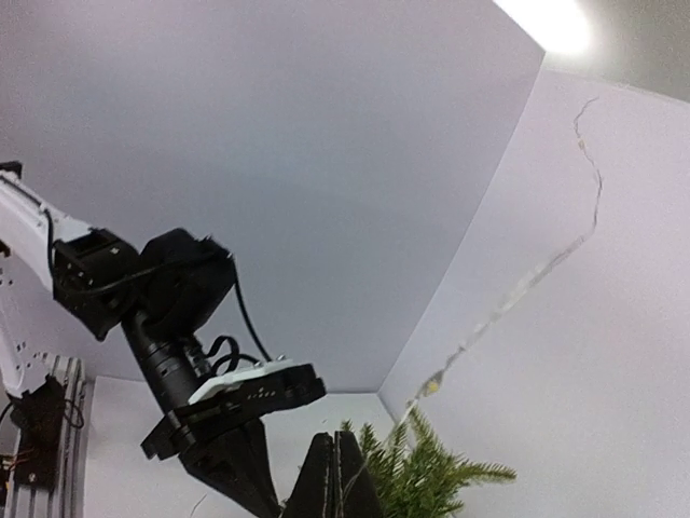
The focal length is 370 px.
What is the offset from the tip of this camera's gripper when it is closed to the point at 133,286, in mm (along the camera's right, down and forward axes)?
(-160, -31, 167)

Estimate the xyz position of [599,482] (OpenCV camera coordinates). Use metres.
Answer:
(0.440, 0.374, 0.434)

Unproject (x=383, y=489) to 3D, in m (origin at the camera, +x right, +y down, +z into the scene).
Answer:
(0.041, 0.208, 0.291)

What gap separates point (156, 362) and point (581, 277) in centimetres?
65.3

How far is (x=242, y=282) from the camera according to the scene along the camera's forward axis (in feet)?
2.18

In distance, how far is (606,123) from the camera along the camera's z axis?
542 millimetres

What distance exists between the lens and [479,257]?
781mm

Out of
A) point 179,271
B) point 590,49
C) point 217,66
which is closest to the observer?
point 179,271

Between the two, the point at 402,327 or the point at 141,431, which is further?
the point at 402,327

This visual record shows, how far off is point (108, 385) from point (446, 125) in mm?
848

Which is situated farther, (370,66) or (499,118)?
(499,118)

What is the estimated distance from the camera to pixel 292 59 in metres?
0.51

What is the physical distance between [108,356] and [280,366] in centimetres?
60.3

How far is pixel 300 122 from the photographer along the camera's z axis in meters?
0.56

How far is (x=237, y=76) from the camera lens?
0.49m

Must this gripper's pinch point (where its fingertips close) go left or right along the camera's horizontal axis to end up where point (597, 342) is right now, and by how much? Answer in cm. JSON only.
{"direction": "right", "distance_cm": 44.2}

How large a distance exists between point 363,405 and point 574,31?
1133mm

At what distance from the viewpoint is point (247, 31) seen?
463 mm

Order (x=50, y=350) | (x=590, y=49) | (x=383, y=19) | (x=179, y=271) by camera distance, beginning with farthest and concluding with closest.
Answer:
(x=590, y=49)
(x=50, y=350)
(x=383, y=19)
(x=179, y=271)

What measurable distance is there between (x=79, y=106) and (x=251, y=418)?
0.49 meters

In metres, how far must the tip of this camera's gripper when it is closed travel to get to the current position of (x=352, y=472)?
0.02

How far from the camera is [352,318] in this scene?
81.3 centimetres

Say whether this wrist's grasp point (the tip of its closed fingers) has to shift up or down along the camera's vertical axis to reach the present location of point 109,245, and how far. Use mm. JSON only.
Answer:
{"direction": "up", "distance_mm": 65}

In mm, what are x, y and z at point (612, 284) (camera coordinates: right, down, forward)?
(465, 42, 508)

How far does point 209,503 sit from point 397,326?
1.900 ft

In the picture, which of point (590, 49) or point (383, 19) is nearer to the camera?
point (383, 19)

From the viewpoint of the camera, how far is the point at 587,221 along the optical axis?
568mm
